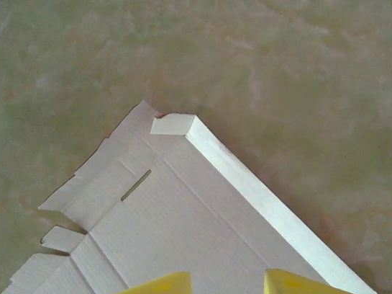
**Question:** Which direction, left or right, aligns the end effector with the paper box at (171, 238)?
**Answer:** Left

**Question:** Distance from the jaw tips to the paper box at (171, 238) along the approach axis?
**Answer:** Roughly 13.1 cm

